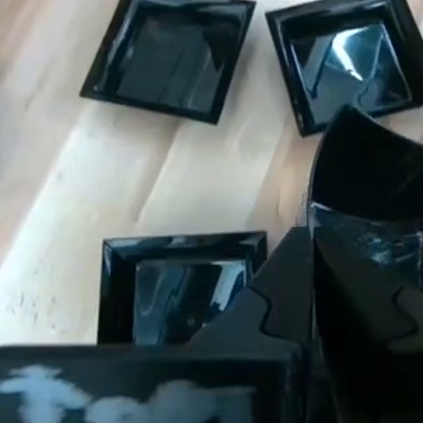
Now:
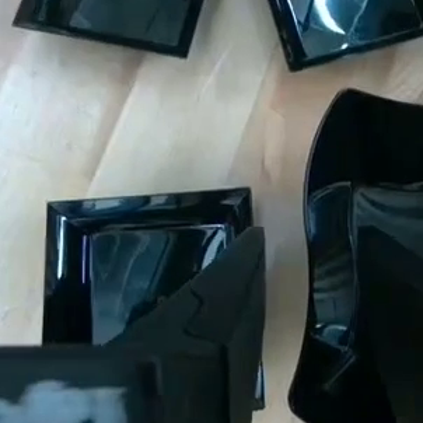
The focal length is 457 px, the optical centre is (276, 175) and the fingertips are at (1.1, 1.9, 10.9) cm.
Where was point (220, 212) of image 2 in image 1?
[239, 250]
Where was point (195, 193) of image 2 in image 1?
[221, 235]
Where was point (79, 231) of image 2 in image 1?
[127, 264]
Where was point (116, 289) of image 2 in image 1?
[155, 313]
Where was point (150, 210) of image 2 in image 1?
[183, 248]
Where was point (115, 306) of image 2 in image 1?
[153, 328]
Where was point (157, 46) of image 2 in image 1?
[193, 114]
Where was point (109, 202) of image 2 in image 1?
[152, 240]
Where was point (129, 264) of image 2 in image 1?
[167, 291]
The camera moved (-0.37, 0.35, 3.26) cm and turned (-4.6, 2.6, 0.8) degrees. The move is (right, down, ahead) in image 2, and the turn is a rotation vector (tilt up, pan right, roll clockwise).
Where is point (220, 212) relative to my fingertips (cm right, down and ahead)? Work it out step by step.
Same point in image 1: (239, 250)
Lens distortion: small
Without the rotation = (239, 250) rotated by (4.6, -2.6, -0.8) degrees = (219, 214)
Disparity in y = 214 - 212 = 2 px, too small to triangulate
Estimated depth ~ 14.5 cm
Right of the camera = (x - centre x) * depth / focal length = (220 - 276) * 14.5 / 457 = -1.8 cm
Down from the camera = (y - centre y) * depth / focal length = (212 - 175) * 14.5 / 457 = 1.2 cm
Offset = (right, down, depth) - fingertips = (-1.8, 1.2, 14.5) - (1.1, 1.9, 10.9) = (-2.9, -0.7, 3.6) cm
Between the fingers? no
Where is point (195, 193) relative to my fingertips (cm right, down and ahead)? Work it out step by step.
Same point in image 1: (221, 235)
Lens distortion: small
Without the rotation = (221, 235) rotated by (4.6, -2.6, -0.8) degrees = (201, 199)
Disparity in x = 201 - 195 = 6 px, too small to triangulate
Estimated depth ~ 14.6 cm
Right of the camera = (x - centre x) * depth / focal length = (195 - 276) * 14.6 / 457 = -2.6 cm
Down from the camera = (y - centre y) * depth / focal length = (193 - 175) * 14.6 / 457 = 0.6 cm
Offset = (right, down, depth) - fingertips = (-2.6, 0.6, 14.6) - (1.1, 1.9, 10.9) = (-3.7, -1.3, 3.7) cm
Between the fingers? no
